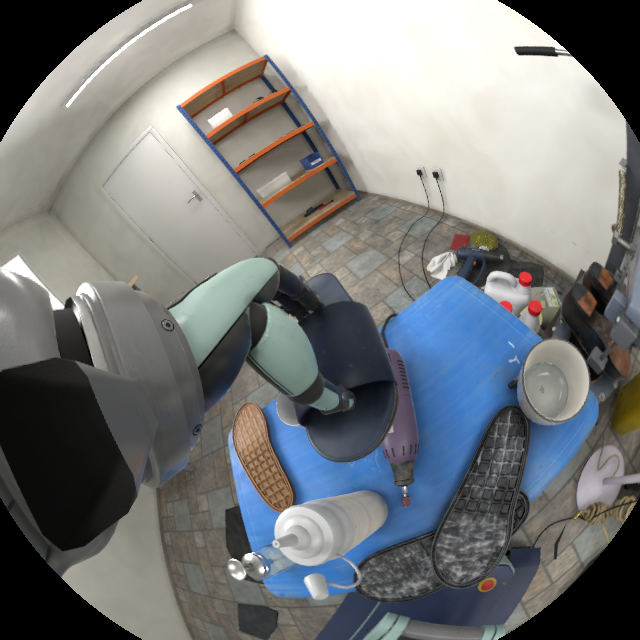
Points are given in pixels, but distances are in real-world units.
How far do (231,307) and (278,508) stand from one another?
36.4 cm

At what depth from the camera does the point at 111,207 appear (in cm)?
140.4

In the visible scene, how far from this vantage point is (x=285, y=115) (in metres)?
1.58

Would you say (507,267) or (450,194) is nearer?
(507,267)

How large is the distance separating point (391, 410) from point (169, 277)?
2.80 meters

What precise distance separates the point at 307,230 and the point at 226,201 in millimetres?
945

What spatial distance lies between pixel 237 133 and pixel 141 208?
1283 millimetres

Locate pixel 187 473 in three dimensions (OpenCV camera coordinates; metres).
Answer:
(-0.874, 1.013, 1.019)

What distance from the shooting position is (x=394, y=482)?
206 millimetres

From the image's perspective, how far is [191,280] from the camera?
7.558 feet

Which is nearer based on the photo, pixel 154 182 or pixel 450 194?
pixel 450 194

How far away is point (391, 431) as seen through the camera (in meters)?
0.23

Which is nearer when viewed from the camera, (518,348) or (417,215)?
(518,348)

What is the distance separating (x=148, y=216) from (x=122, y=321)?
8.837 ft

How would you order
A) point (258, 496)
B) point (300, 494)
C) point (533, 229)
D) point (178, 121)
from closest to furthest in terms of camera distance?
point (300, 494) → point (258, 496) → point (533, 229) → point (178, 121)

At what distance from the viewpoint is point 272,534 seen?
0.24 m

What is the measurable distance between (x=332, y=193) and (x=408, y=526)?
2.71 m

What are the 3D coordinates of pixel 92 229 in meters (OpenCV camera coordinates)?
(-2.619, -1.042, 1.397)

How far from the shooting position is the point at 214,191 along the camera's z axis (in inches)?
72.84

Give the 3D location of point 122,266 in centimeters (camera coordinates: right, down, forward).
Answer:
(-235.4, -63.8, 182.6)

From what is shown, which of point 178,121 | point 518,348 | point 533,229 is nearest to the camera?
point 518,348

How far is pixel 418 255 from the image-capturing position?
45.35 inches

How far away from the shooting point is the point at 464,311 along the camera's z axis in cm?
32.1
